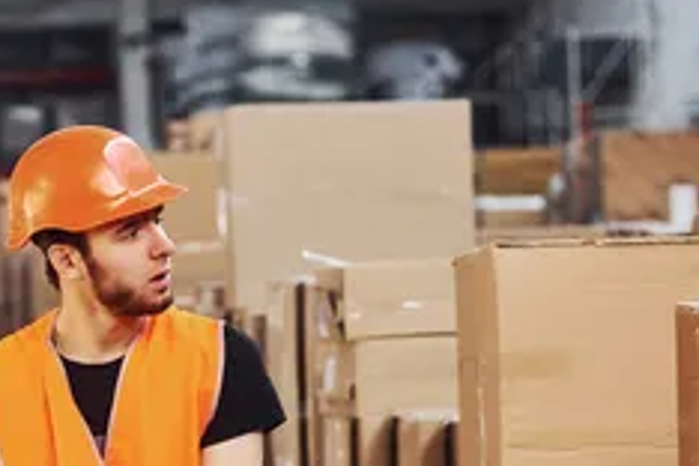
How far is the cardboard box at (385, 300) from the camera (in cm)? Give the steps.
Edge pixels: (314, 306), (455, 301)
Actual size ≈ 34.9 cm
Apparent size = √((455 - 314)² + (306 - 301)²) = 141 px
Focal length ≈ 2520 px
Depth = focal length × actual size / apparent size = 2520 × 34.9 / 141 = 623.7 cm
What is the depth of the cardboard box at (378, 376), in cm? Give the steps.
Edge pixels: (319, 381), (456, 373)
Actual size ≈ 34.3 cm
Apparent size = √((456 - 319)² + (381 - 373)²) = 137 px
Depth = focal length × actual size / apparent size = 2520 × 34.3 / 137 = 630.9 cm
